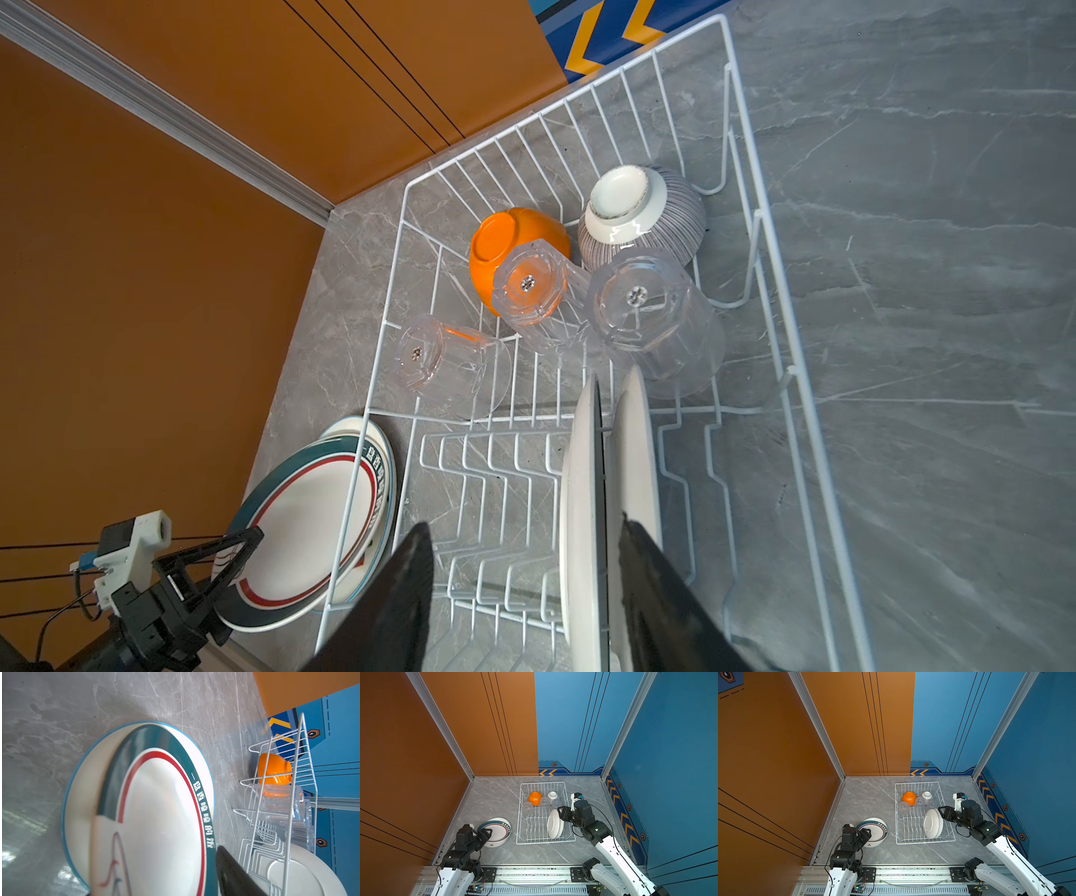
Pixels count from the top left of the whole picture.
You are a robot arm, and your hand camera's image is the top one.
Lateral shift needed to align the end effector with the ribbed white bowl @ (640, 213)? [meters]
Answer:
0.094 meters to the right
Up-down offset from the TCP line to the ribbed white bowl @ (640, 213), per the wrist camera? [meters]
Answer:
0.027 meters up
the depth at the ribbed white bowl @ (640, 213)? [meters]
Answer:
0.297 meters
